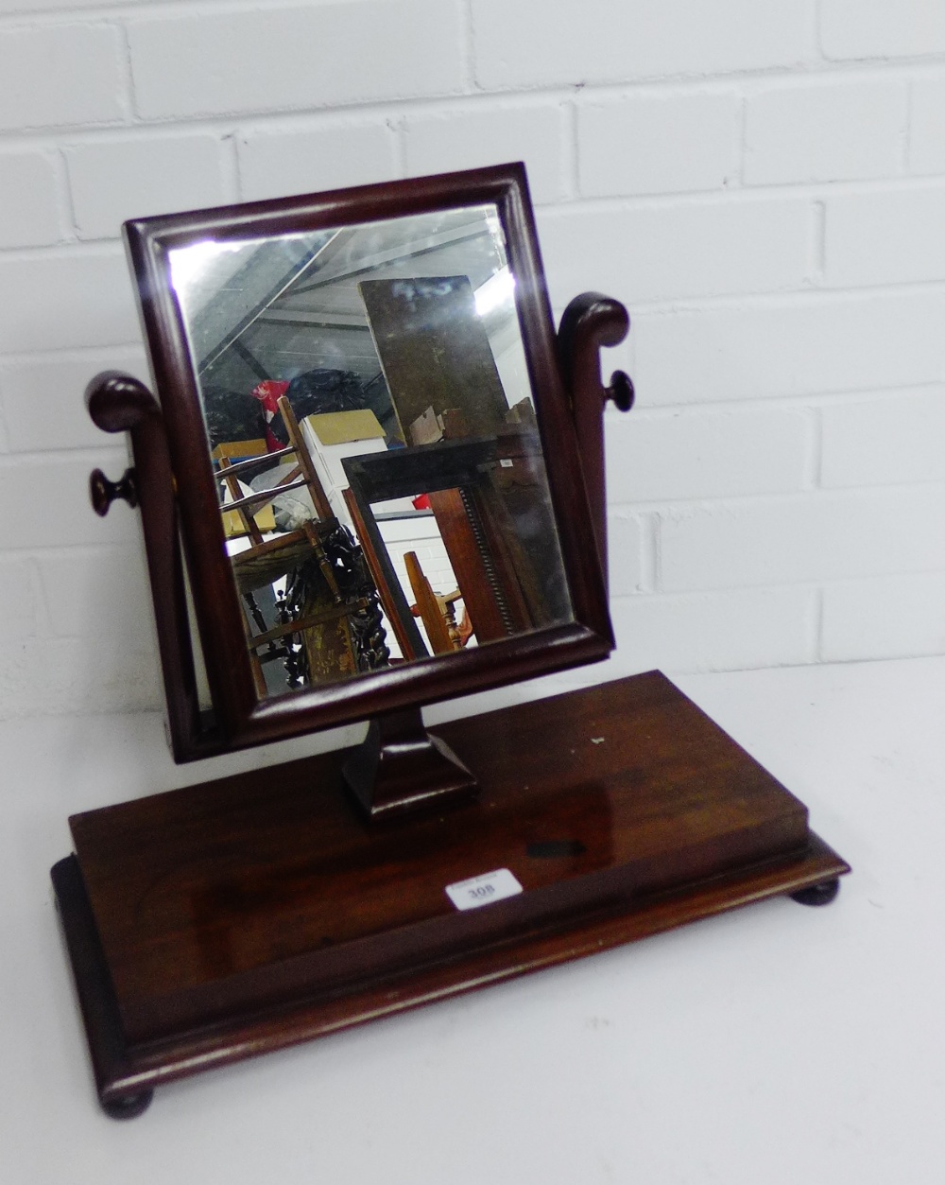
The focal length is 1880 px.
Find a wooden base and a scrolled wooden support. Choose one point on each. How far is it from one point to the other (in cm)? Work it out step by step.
Wooden base: at (378, 903), depth ≈ 103.9 cm
Scrolled wooden support: at (160, 542), depth ≈ 101.0 cm
Offset across the image ≈ 22.9 cm
Depth offset = 103.9 - 101.0 = 2.9 cm
Total distance = √(offset across the image² + depth offset²) = √(22.9² + 2.9²) = 23.1 cm
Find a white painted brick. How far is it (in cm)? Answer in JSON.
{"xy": [675, 248], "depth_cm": 126.3}
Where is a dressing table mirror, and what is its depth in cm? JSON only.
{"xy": [380, 599], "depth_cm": 105.6}
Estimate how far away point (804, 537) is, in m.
1.36
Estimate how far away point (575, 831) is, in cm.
108.4
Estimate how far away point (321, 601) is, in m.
1.05
